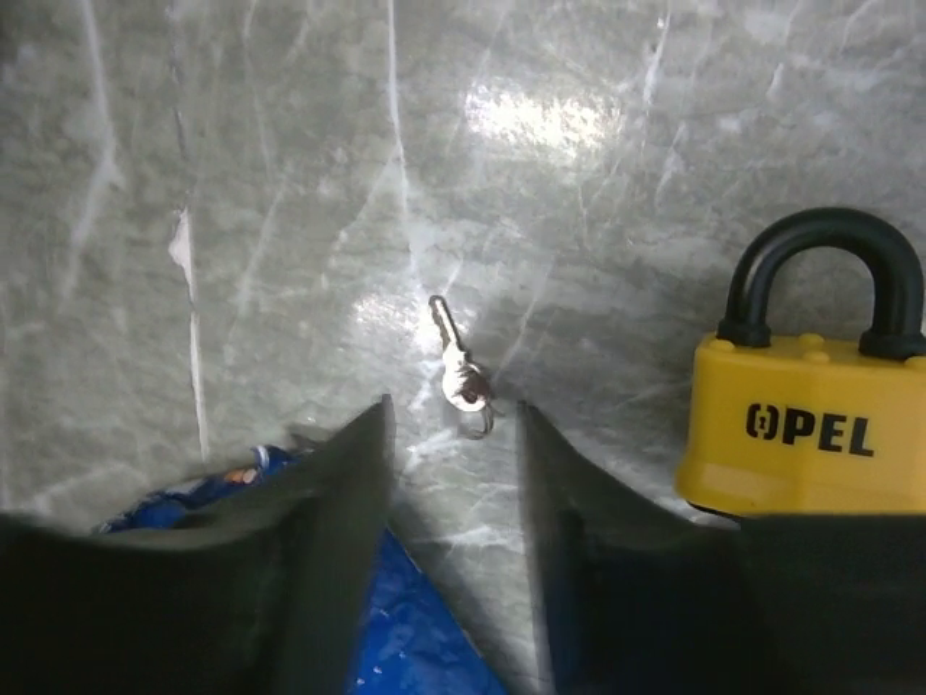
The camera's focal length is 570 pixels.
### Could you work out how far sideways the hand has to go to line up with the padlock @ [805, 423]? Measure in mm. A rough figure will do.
70mm to the right

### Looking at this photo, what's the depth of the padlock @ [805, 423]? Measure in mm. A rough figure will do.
109mm

